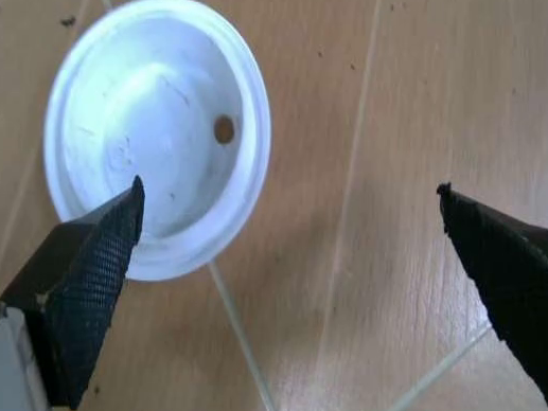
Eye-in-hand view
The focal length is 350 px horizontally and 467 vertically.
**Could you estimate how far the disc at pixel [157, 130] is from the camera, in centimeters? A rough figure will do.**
Roughly 16 cm

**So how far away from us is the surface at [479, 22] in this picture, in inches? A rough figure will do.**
Roughly 8 in

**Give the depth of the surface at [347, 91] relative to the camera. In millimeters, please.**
Roughly 176 mm

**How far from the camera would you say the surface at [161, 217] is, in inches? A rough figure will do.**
Roughly 6 in

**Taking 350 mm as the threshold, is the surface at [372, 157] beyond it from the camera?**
Nope

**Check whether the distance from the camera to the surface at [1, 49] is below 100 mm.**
Nope

